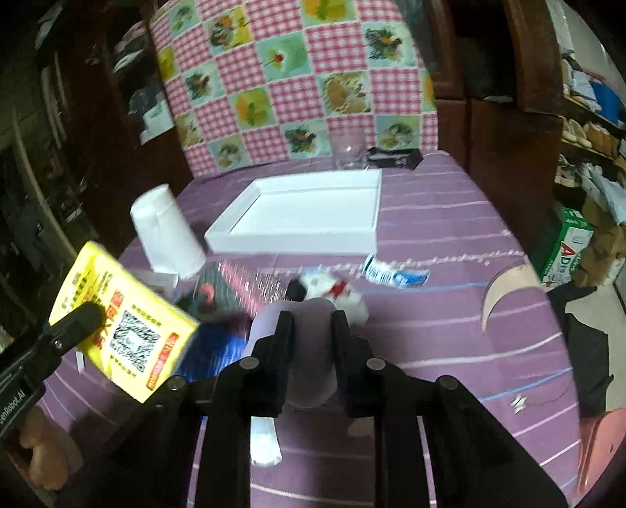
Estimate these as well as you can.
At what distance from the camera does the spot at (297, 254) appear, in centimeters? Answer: 33.3 cm
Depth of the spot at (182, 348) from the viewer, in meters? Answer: 0.121 m
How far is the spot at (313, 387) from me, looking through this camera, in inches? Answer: 3.9 in
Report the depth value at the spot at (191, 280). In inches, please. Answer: 13.8 in
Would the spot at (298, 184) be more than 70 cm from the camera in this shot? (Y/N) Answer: N
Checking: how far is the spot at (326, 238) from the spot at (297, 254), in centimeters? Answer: 5.2 cm
